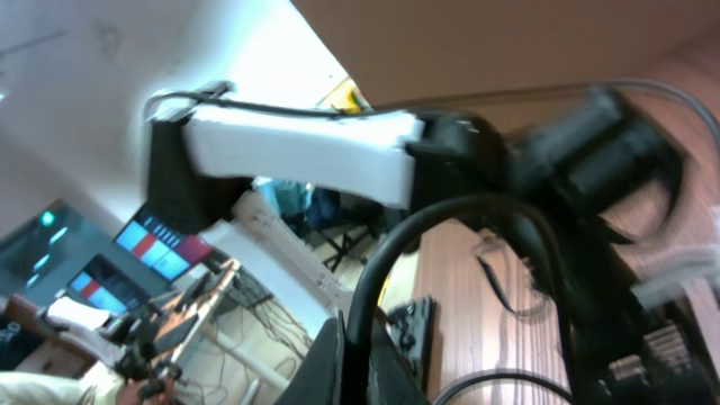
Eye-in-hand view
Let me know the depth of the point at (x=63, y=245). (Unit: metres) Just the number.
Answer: 3.49
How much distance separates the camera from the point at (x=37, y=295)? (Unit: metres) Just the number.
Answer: 3.34
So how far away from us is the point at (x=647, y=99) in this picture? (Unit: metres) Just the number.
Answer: 0.59
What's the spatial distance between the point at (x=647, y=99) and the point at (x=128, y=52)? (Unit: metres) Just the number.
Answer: 3.16
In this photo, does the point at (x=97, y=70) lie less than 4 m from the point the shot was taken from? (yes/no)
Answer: Yes.
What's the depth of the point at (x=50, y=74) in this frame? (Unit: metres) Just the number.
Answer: 2.89
